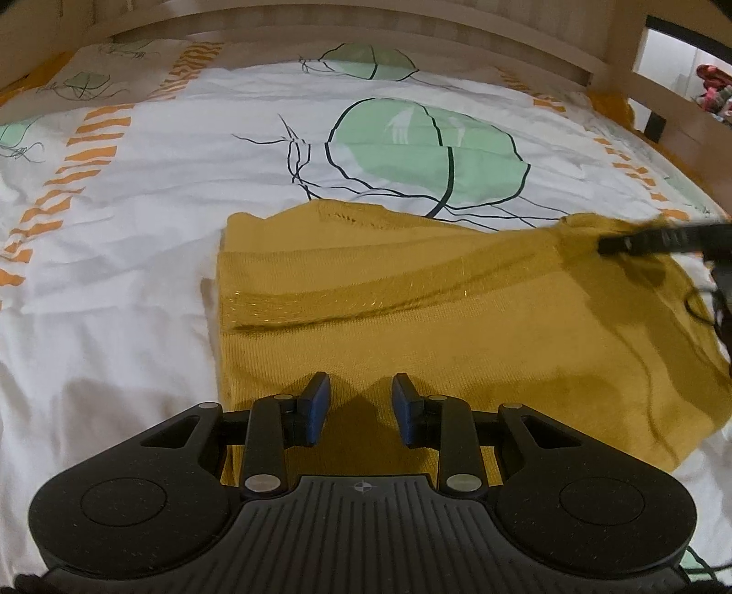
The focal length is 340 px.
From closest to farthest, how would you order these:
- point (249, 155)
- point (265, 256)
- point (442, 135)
point (265, 256) < point (249, 155) < point (442, 135)

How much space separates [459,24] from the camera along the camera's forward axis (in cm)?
76.6

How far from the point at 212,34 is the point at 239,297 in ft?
3.31

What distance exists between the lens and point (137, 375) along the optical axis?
14.3 cm

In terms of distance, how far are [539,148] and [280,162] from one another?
1.098 ft

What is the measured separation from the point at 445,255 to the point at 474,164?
0.20 metres

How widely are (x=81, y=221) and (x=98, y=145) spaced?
0.18m

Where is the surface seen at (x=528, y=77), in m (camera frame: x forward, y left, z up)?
(0.781, -0.512, 0.704)

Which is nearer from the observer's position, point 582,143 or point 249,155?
point 249,155

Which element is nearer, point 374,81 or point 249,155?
point 249,155

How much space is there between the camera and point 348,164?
0.32 meters

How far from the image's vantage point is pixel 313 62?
59.5cm

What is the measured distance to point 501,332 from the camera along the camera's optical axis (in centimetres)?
17.5

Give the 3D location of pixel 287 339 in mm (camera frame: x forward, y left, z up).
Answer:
(157, 34, -15)

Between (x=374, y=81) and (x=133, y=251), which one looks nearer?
(x=133, y=251)

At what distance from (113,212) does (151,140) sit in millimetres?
160

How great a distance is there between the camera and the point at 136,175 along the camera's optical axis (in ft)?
0.88

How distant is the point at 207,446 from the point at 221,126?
38.7 cm

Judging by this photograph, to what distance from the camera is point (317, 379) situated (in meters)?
0.13

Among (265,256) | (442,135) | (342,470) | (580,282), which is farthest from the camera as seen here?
(442,135)

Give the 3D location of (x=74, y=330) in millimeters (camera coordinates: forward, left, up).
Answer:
(148, 169, -14)

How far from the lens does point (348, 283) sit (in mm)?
174

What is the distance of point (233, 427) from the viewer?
0.09 meters
